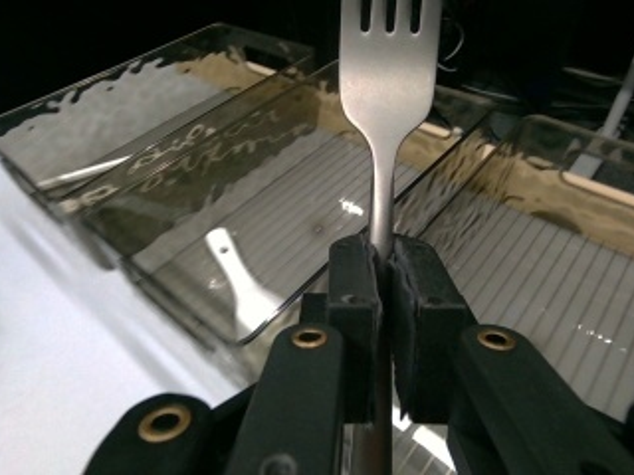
The camera sees the fork at (x=387, y=109) at a depth of 0.090 m.
Between the spot at pixel (x=296, y=131) and the fork at (x=387, y=109), the distance is 0.320 m.
The Euclidean distance from the spot at pixel (x=482, y=230) to the spot at pixel (x=454, y=208) measures 0.076 m.
Comparing the spot at pixel (x=228, y=238) and the spot at pixel (x=161, y=86), the more distant object is the spot at pixel (x=161, y=86).
The distance between the lens and the spot at pixel (x=432, y=297) is 0.073 m.
Between the spot at pixel (x=296, y=131) and the spot at pixel (x=454, y=208), the one more in the foreground is the spot at pixel (x=454, y=208).
